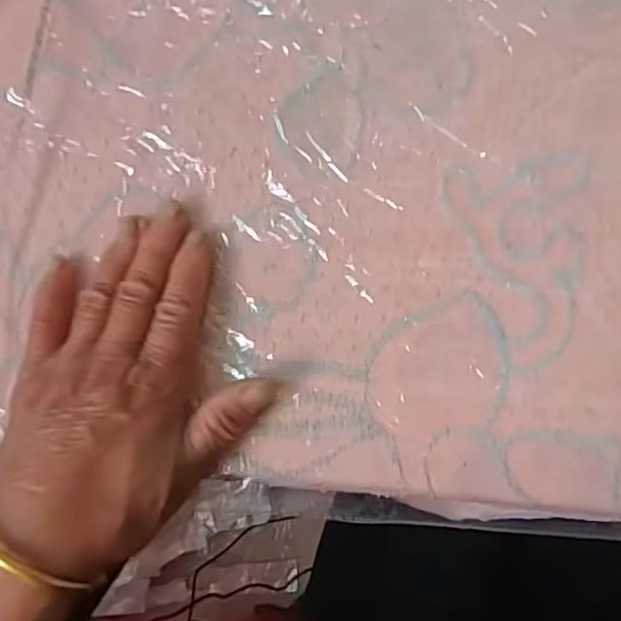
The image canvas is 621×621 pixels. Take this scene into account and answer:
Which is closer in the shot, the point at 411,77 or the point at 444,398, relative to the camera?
the point at 444,398

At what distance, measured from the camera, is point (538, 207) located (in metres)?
0.299

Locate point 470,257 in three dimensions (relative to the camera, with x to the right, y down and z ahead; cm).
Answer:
(8.3, -2.7, 29.9)

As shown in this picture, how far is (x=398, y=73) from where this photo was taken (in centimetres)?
32.1

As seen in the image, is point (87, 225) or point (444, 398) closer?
point (444, 398)

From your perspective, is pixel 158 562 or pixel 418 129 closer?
pixel 418 129

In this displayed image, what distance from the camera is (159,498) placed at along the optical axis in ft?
0.892

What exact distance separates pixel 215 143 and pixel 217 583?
82.6 cm

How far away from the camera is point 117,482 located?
0.266 meters

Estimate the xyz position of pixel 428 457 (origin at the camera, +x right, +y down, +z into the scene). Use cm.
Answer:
(5.9, 7.0, 28.5)

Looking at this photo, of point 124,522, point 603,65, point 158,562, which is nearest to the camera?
point 124,522

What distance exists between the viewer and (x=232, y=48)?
0.331 metres

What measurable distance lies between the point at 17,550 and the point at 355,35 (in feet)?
0.930

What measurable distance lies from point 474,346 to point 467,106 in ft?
0.417

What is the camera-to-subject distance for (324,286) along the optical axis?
1.004 ft

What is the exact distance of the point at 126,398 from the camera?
276 mm

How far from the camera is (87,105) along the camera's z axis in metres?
0.334

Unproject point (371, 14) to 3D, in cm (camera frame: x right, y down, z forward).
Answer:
(3.6, -15.7, 32.3)

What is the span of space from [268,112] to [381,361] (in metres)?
0.141

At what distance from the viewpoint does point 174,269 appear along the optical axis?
30.3cm

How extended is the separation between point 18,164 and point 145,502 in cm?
18.0

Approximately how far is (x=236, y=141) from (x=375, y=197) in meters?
0.078

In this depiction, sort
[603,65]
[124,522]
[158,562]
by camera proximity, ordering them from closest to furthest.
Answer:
[124,522], [603,65], [158,562]
